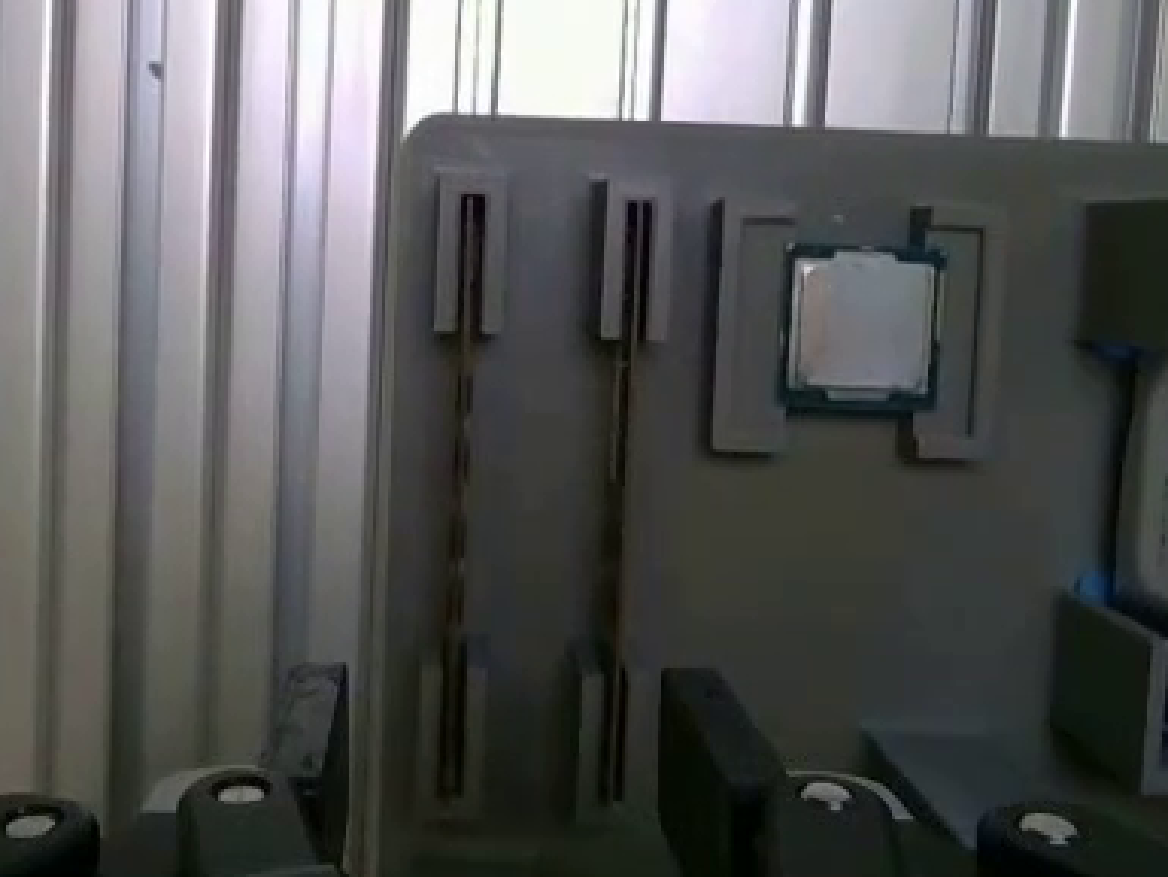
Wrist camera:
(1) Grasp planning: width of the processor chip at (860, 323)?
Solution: About 3.4 centimetres
